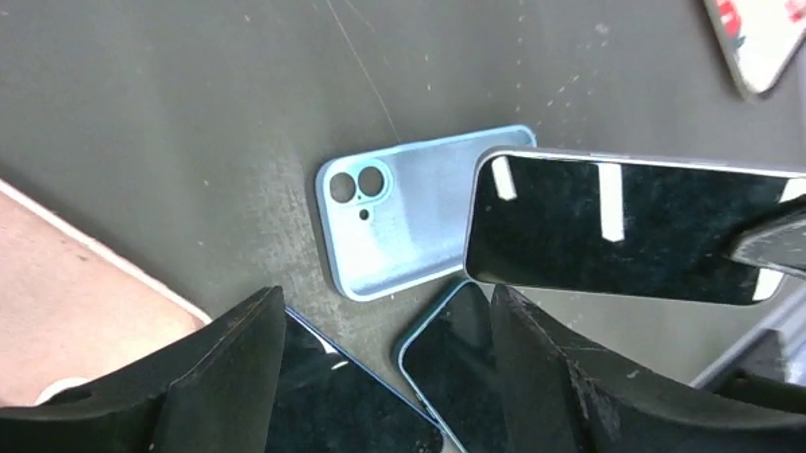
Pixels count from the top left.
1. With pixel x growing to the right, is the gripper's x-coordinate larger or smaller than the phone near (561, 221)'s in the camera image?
smaller
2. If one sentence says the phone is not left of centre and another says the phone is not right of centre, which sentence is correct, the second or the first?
the first
